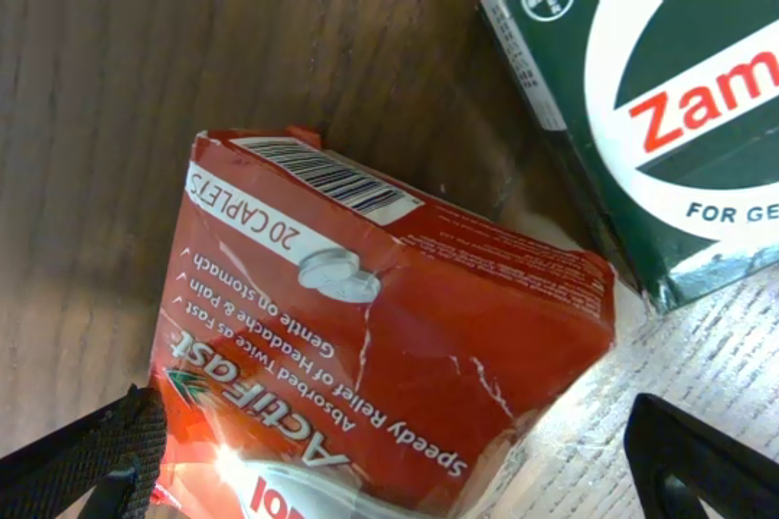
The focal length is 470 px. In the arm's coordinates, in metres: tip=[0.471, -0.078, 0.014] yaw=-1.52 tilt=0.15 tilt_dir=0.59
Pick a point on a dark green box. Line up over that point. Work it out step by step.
Dark green box: at (687, 130)
Spot straight below the gripper: (392, 429)
Offset right in the picture ≈ 0.045 m
Offset up in the picture ≈ 0.059 m
Picture right, in the arm's axes = (cos(yaw), sin(yaw)) = (cos(-1.52), sin(-1.52)) = (0.051, -0.999)
Picture up, in the arm's axes = (-sin(yaw), cos(yaw)) = (0.999, 0.051)
Move = offset right * picture right + offset up * picture up = 0.045 * (0.051, -0.999) + 0.059 * (0.999, 0.051) = (0.061, -0.042) m
New position = tip + move = (0.471, -0.078) + (0.061, -0.042) = (0.532, -0.120) m
Distance to move = sqrt(0.061^2 + (-0.042)^2) = 0.074 m
Lined up to begin with (within 0.02 m)? 0.074 >= 0.02, so no
